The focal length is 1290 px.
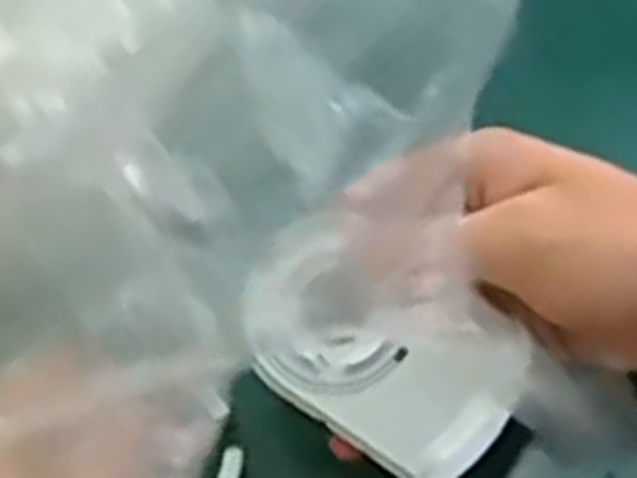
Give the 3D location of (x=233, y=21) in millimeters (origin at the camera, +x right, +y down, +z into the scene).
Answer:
(-23, -58, 343)

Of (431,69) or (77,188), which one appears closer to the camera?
(77,188)

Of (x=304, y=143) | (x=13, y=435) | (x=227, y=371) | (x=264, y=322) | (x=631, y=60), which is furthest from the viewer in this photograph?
(x=631, y=60)

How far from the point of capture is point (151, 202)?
0.317 meters

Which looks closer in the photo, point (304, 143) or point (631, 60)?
point (304, 143)

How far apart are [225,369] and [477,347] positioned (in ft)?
0.241

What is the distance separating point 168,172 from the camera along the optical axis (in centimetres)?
33.5

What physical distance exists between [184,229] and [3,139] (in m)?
0.062

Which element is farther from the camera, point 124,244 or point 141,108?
point 141,108

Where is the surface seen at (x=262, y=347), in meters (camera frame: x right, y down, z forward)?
(-0.016, 0.031, 0.382)

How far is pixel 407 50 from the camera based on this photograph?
0.352 meters

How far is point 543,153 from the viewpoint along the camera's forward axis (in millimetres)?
380

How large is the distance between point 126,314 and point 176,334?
0.015 metres

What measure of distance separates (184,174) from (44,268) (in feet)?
0.216

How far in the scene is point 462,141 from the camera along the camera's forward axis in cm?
38.8

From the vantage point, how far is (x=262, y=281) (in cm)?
38.4

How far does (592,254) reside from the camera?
35.4cm

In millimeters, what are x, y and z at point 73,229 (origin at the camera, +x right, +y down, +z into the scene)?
(-53, -2, 287)

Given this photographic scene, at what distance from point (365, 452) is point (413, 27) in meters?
0.123

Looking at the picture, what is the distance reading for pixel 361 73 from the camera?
0.348m

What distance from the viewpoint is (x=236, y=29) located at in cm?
34.4

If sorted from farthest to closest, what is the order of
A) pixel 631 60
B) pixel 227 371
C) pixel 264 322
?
pixel 631 60
pixel 264 322
pixel 227 371
